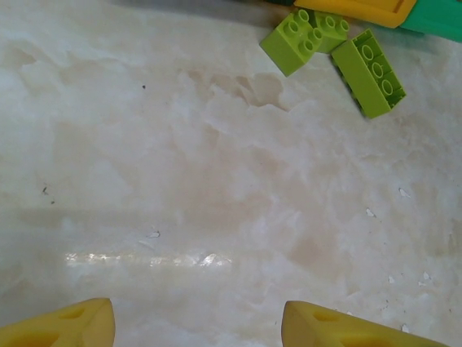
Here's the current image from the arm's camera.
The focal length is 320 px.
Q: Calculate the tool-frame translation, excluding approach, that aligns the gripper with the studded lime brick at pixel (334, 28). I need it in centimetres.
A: right 10.3 centimetres and up 8.2 centimetres
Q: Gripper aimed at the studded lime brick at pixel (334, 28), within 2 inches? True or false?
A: false
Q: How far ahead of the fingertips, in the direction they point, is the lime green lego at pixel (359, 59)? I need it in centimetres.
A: 19.9 centimetres
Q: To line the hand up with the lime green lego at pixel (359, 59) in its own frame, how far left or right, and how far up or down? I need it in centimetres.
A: right 12.4 centimetres and up 6.1 centimetres
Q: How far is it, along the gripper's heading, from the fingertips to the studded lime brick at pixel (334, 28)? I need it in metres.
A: 0.206 metres
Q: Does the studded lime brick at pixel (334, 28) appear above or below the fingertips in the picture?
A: above
